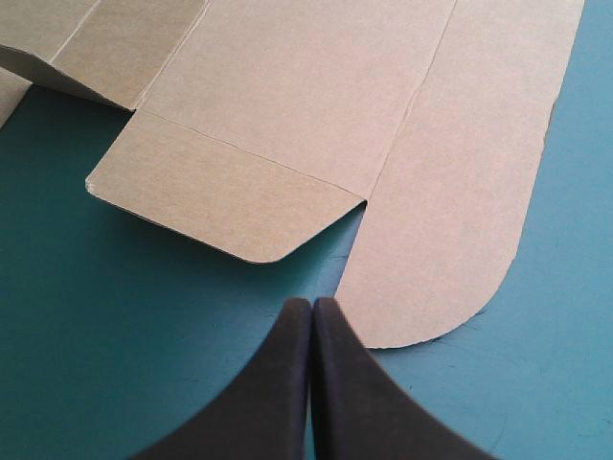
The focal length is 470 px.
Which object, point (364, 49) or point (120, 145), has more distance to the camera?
point (364, 49)

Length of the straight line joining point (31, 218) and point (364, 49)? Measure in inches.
10.8

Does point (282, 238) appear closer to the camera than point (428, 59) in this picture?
yep

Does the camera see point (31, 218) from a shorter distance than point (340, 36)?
yep

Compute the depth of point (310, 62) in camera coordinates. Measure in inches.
14.5

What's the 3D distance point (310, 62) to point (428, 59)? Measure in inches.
3.6

